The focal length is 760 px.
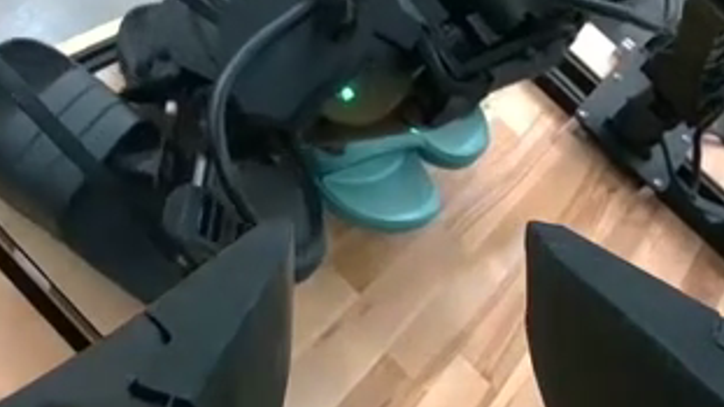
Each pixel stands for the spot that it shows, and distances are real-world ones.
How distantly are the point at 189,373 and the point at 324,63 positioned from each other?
0.261 metres

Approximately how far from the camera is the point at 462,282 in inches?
26.44

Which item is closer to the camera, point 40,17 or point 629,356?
point 629,356

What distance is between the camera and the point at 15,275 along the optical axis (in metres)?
0.508

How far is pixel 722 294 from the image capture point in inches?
32.06

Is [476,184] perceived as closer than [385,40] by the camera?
No

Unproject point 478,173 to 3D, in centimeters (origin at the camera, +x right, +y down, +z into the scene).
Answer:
(11.6, -3.2, 75.3)

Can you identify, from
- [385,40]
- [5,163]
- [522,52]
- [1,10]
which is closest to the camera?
[385,40]

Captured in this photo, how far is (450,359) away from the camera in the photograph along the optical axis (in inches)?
24.67

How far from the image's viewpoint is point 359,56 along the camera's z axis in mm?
314

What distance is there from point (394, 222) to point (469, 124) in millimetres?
140

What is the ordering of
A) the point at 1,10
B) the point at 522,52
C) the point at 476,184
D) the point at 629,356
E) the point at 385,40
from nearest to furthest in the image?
1. the point at 629,356
2. the point at 385,40
3. the point at 522,52
4. the point at 476,184
5. the point at 1,10

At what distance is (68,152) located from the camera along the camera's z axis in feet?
1.468

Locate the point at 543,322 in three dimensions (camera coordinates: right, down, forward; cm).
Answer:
(2.4, 1.5, 10.2)

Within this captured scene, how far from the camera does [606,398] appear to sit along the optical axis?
8.1cm

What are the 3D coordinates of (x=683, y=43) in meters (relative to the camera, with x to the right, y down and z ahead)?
(0.296, -0.148, 0.684)

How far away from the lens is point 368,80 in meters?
0.330

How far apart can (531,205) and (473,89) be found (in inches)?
16.86

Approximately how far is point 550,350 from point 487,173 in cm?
67.2

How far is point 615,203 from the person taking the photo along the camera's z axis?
0.817 metres

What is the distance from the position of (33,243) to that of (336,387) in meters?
0.236

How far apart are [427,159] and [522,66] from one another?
0.287m

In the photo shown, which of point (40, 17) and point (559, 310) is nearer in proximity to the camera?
point (559, 310)
